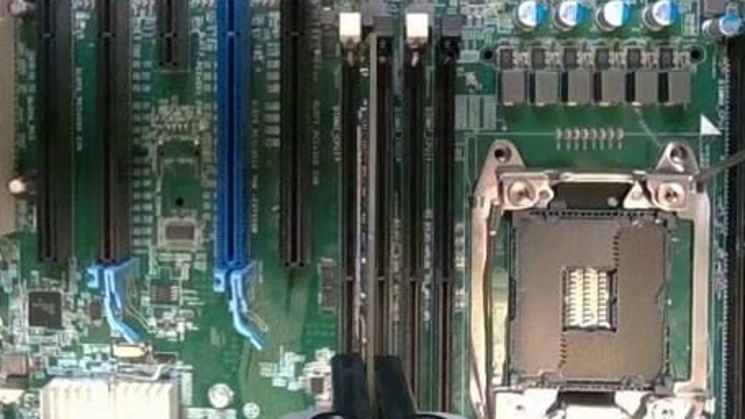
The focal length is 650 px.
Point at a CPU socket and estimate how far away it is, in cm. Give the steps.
Pixel: (591, 280)
Opposite edges: (472, 302), (709, 302)
Apparent span = 709 - 472 = 237 px
Real span ≈ 7.7 cm
Depth = focal length × real span / apparent span = 650 × 7.7 / 237 = 21.1 cm
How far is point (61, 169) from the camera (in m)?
0.217
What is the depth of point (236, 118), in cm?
20.9
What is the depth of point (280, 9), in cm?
20.8
